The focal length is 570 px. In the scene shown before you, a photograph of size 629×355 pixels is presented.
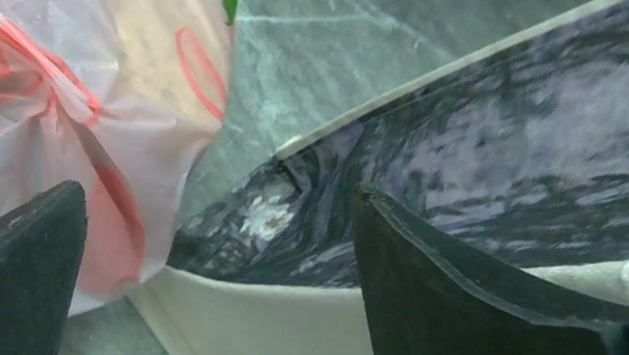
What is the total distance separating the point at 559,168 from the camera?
0.208m

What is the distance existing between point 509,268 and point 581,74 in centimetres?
14.6

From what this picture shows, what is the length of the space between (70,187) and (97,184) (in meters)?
0.071

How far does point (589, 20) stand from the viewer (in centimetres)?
22.3

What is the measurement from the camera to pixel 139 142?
0.210m

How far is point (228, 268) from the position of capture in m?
0.333

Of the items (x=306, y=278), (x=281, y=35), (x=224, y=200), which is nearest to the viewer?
(x=306, y=278)

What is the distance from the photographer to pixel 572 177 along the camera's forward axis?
0.666ft

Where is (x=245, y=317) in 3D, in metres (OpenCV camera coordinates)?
(-0.031, 0.062, 0.254)

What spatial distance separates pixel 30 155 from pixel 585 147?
0.191 m

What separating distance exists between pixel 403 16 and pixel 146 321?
0.318 metres

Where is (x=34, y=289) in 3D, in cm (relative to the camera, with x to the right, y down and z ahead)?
(-5.7, 2.3, 11.0)

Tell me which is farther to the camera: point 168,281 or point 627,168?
point 168,281

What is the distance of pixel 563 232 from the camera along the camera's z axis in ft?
0.565

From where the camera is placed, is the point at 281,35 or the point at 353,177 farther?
the point at 281,35

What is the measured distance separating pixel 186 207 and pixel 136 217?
0.133 metres

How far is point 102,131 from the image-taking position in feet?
0.629

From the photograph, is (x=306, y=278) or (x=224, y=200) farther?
(x=224, y=200)

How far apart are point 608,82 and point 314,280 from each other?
4.85 inches

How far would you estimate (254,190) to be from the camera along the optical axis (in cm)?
37.4

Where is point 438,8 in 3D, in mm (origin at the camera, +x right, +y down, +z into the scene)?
(107, -149, 503)

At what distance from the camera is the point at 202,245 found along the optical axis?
344 mm

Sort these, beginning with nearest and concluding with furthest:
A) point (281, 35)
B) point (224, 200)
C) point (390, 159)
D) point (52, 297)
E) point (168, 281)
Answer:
point (52, 297) → point (390, 159) → point (168, 281) → point (224, 200) → point (281, 35)
